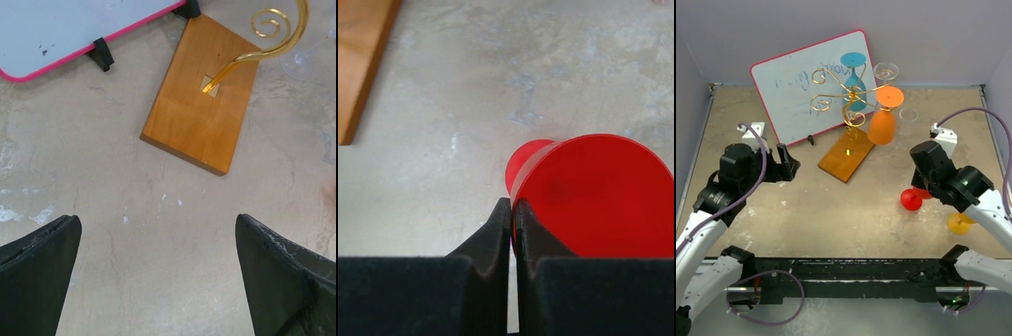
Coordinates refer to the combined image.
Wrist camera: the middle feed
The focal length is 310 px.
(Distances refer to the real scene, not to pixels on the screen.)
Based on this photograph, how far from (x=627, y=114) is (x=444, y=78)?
0.665 feet

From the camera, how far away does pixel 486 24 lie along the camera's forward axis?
331 mm

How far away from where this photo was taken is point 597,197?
162 mm

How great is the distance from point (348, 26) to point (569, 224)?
0.319 m

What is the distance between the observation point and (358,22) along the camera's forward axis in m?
0.329

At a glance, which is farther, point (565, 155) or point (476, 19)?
point (476, 19)

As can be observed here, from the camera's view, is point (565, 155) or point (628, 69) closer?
point (565, 155)

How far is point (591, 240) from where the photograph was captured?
16.3 cm

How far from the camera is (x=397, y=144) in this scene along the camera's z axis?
35.5 cm

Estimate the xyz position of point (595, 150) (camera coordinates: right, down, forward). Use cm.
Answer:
(4.4, -0.9, 14.8)

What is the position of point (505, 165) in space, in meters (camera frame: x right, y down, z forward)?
(0.000, -0.003, 0.341)

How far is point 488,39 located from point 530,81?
0.214 ft

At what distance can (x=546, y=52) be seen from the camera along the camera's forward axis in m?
0.324

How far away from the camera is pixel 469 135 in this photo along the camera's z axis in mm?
343

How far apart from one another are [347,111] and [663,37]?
0.345 metres

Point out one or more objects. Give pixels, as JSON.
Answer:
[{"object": "red wine glass", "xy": [598, 195]}]

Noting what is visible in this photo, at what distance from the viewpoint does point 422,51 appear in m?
0.343

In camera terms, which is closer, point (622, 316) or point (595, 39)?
point (622, 316)
